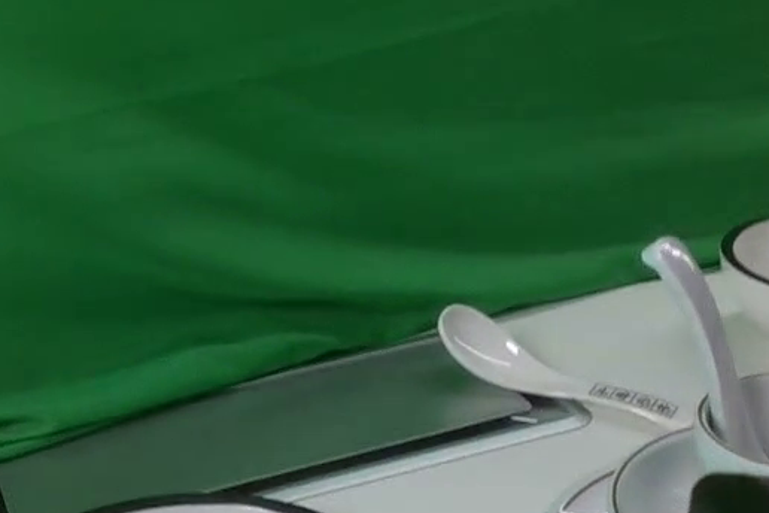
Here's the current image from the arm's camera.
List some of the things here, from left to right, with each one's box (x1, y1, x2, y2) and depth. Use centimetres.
1. white ceramic spoon: [437, 304, 690, 429]; 67.7 cm
2. white ceramic spoon: [641, 237, 769, 462]; 47.6 cm

